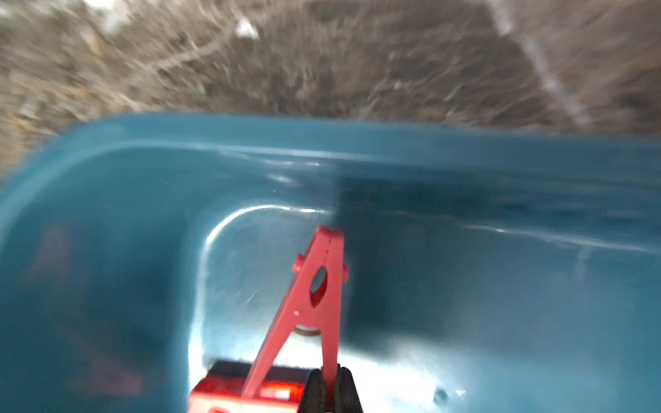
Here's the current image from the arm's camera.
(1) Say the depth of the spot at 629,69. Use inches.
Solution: 3.8 inches.
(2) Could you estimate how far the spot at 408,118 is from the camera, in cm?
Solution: 10.7 centimetres.
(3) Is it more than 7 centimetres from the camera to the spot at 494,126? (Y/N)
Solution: Y.
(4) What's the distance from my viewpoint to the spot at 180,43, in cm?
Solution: 11.7 centimetres.
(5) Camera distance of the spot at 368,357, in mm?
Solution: 111 millimetres.
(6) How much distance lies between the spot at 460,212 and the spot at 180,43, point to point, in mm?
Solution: 127 millimetres.
